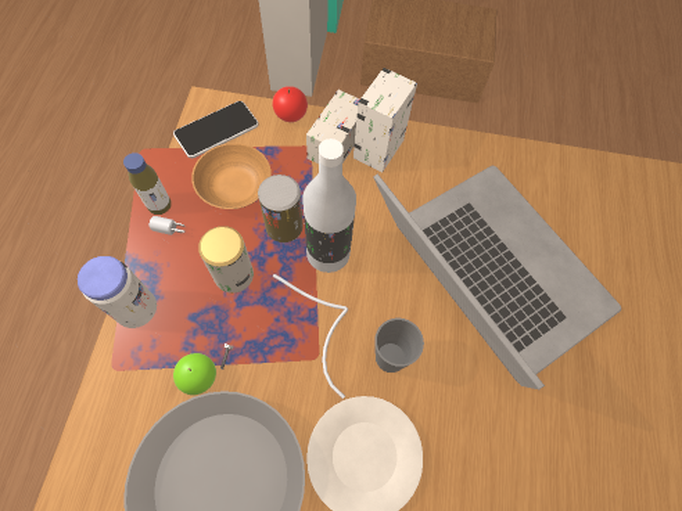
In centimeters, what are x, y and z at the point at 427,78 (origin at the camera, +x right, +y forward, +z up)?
(36.7, 209.5, 75.2)

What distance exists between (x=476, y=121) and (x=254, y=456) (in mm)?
1806

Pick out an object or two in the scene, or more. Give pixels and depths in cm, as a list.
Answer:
- bottle (147, 184): 81.1 cm
- cup (398, 345): 80.5 cm
- bowl (230, 175): 92.9 cm

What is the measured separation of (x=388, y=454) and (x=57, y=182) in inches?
69.61

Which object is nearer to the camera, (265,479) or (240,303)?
(265,479)

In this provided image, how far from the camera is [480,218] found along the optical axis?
2.956ft

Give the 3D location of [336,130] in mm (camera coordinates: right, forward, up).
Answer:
(-9, 893, 224)

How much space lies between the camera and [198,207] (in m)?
0.904

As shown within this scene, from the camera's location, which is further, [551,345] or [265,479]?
[551,345]

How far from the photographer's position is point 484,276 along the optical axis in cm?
85.3

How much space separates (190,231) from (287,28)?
1256 millimetres

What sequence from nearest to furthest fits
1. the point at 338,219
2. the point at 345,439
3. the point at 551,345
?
1. the point at 338,219
2. the point at 345,439
3. the point at 551,345

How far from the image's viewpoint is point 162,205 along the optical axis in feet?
2.875

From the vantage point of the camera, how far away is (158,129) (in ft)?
6.765

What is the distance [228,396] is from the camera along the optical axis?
732 millimetres

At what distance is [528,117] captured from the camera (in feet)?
7.088

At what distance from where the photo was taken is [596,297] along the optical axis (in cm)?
84.4

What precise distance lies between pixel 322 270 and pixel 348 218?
17.6 cm
